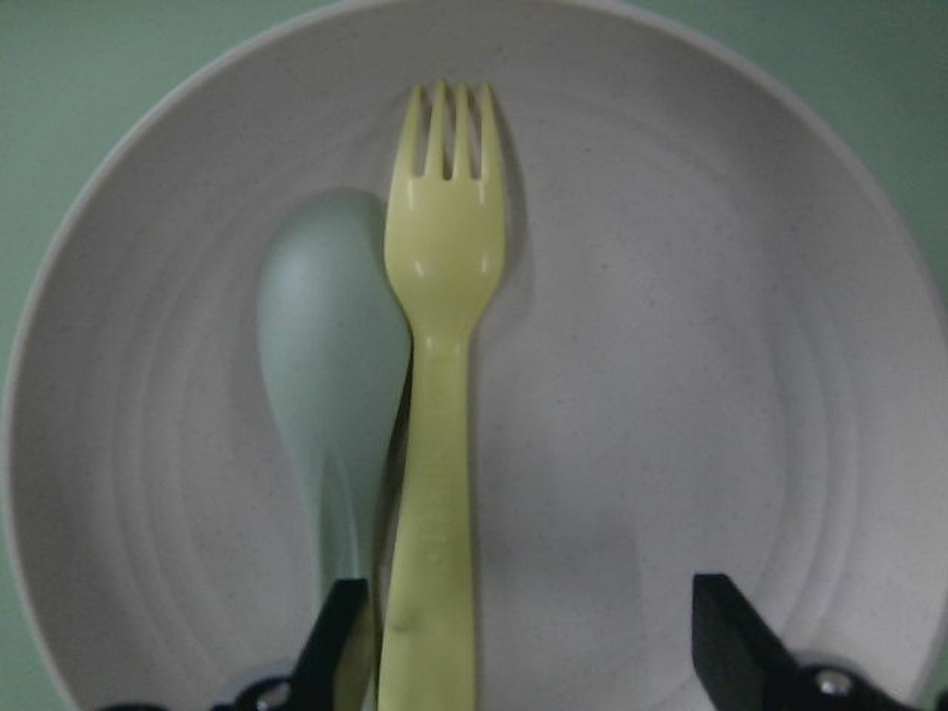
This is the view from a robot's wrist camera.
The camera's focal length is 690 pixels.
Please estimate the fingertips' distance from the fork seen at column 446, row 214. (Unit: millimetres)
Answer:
92 millimetres
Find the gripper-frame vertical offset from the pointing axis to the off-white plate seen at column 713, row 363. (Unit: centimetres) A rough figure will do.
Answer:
6 centimetres up
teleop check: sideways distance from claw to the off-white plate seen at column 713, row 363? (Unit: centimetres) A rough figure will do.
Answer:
4 centimetres right
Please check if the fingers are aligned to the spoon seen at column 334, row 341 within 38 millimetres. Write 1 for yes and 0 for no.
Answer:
0
